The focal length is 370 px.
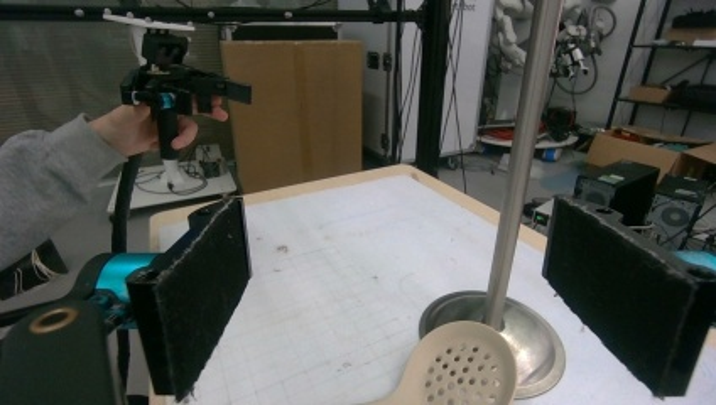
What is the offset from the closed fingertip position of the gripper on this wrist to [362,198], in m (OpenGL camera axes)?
(0.000, 0.014, -0.605)

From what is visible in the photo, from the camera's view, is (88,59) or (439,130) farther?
(88,59)

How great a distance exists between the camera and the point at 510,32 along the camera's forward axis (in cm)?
278.1

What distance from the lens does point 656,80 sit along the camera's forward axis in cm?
279.1

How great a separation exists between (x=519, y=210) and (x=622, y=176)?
1.63 meters

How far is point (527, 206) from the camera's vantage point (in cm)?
210.5

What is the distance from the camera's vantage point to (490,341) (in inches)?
12.83

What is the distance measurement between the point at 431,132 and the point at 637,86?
7.573 feet

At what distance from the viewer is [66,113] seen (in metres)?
2.24

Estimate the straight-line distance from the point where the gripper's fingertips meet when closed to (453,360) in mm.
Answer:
276

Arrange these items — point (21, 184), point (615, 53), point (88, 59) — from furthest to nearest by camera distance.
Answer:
point (615, 53)
point (88, 59)
point (21, 184)

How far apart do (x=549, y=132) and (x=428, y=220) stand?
276.0 centimetres

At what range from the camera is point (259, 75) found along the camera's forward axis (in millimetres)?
1839

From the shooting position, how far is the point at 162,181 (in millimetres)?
2209

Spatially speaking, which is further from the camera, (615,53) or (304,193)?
(615,53)

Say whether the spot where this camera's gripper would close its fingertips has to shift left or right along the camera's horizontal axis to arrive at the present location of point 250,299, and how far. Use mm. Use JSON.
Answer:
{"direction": "left", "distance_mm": 141}

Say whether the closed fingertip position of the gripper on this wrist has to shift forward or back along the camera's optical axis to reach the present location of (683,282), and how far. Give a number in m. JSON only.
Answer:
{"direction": "back", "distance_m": 0.058}

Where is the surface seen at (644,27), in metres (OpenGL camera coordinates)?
(2.183, 1.328, -2.778)

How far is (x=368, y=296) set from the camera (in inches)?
18.02

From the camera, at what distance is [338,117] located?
2083 mm

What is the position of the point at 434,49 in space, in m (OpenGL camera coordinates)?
(0.290, 0.573, -1.379)

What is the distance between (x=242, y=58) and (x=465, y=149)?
5.479 feet

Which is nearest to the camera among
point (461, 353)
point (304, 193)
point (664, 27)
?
point (461, 353)

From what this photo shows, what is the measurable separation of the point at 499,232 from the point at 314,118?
1.80m

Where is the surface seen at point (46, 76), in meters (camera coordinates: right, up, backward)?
(-1.823, 0.734, -2.135)

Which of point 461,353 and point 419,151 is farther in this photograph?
point 419,151

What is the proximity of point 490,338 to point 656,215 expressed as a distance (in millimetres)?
1597
